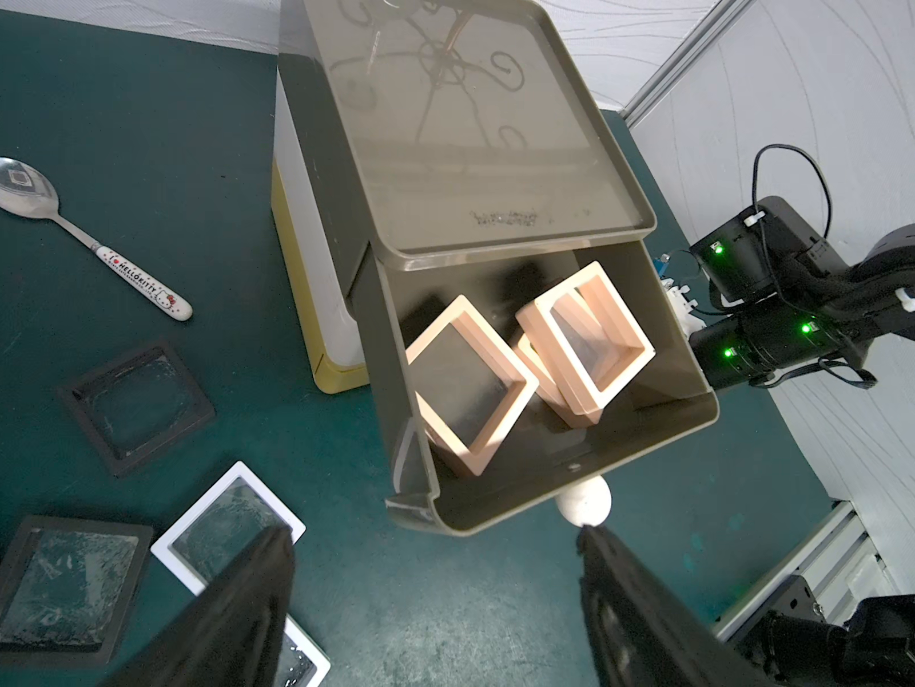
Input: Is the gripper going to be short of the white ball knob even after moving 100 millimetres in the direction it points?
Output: No
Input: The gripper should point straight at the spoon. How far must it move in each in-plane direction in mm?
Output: That's 317 millimetres to the left and 52 millimetres up.
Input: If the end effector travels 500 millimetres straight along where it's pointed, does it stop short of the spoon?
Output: No
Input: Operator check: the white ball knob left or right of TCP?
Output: Right!
